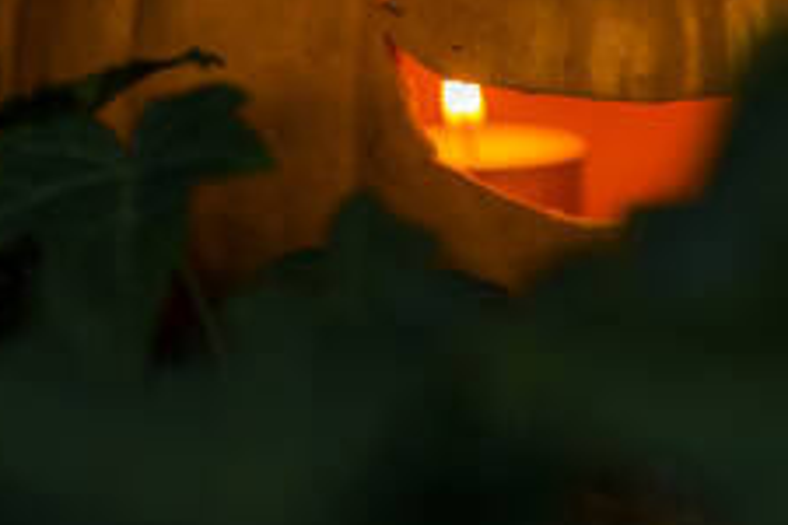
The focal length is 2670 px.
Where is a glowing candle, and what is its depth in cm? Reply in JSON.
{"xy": [509, 152], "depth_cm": 64.8}
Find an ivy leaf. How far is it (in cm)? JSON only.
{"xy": [106, 197], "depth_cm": 53.7}
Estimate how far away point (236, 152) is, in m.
0.537
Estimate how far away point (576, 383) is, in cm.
40.8
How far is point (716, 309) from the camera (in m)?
0.405
